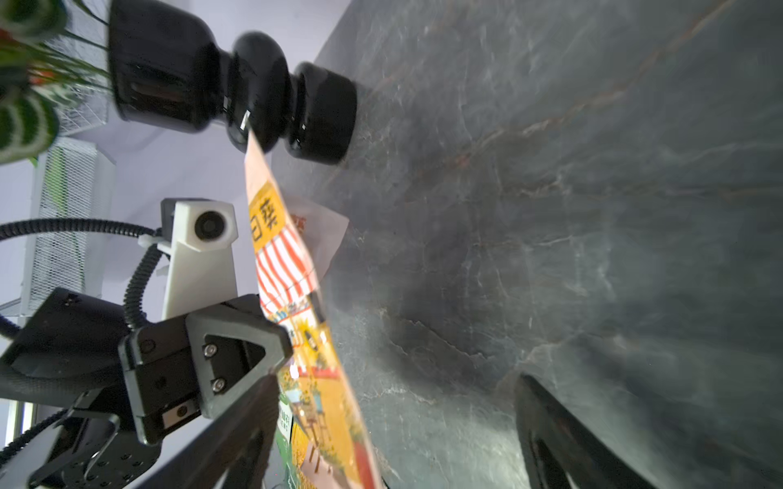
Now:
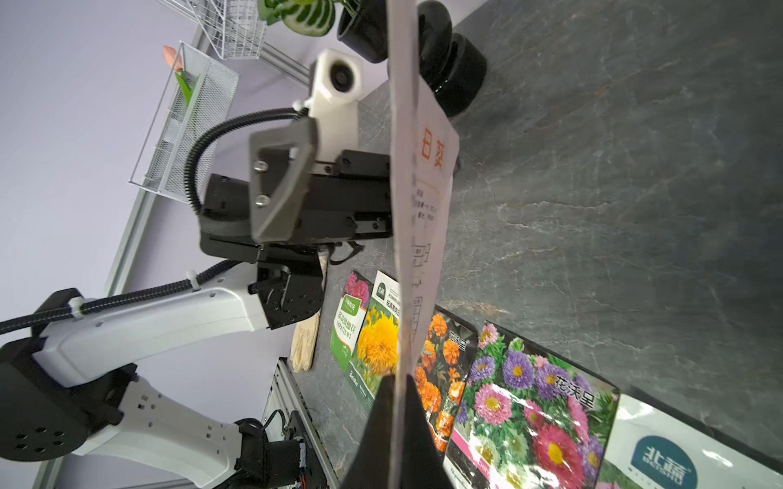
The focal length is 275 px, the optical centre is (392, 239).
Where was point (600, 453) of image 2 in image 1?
out of view
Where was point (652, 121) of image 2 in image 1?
[524, 227]
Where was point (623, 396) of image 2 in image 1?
out of view
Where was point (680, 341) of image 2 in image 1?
out of view
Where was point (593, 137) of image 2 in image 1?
[459, 235]
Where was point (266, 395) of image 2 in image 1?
hidden
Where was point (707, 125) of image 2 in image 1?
[597, 257]
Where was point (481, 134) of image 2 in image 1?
[359, 196]
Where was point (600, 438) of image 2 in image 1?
out of view
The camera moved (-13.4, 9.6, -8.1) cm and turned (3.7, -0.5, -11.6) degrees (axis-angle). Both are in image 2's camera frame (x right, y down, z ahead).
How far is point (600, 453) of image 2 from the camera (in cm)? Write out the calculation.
Same point in image 1: out of view, so can't triangulate
Depth by eye ≈ 18.1 cm
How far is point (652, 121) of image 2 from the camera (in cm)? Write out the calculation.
Same point in image 1: (524, 227)
Lens distortion: small
With the camera's turn undone = (524, 227) rotated by (-3.7, 0.5, 11.6) degrees = (525, 272)
Disparity in y = 272 - 121 = 151 px
Pixels from centre = 272 - 239 = 33 px
Depth = (focal length · move down - pixels from centre · move ahead) / disparity = (275 · 9.6 - 33 · (-8.1)) / 151 = (2640 - (-267.3)) / 151 = 2907.3 / 151 = 19.3 cm
